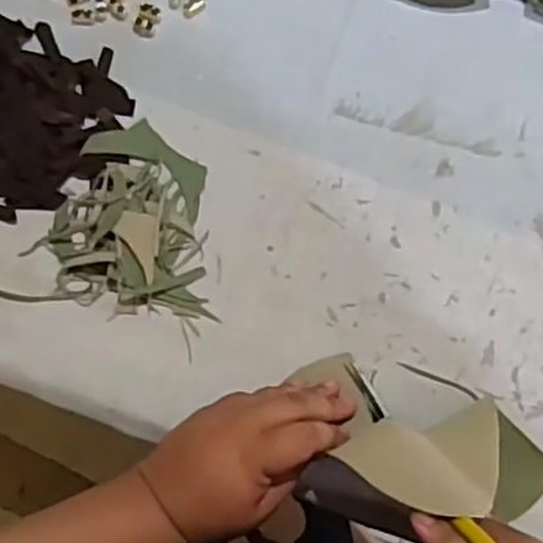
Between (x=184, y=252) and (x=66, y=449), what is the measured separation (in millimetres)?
856

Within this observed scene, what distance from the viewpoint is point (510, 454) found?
520 mm

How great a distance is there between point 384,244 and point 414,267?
0.085 feet

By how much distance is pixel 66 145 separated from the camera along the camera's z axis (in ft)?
1.759

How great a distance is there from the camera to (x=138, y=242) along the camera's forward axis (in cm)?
52.2

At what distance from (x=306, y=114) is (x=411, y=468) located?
25.6cm

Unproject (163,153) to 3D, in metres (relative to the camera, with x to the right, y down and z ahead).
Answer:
(-0.077, -0.083, 0.547)

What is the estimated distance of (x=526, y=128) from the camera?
0.559 m

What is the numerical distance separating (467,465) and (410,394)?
63 millimetres

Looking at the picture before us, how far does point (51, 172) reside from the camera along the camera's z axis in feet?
1.737

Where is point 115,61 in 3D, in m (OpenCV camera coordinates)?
(-0.113, -0.151, 0.558)

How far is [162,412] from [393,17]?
1.070 feet

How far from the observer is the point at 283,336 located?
0.529 m

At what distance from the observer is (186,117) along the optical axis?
554 millimetres

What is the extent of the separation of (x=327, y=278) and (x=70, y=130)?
0.207 metres

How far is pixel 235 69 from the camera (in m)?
0.563

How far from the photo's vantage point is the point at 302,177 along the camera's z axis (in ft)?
1.804

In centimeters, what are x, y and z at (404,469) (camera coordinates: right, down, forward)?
(8.4, 12.5, 48.5)
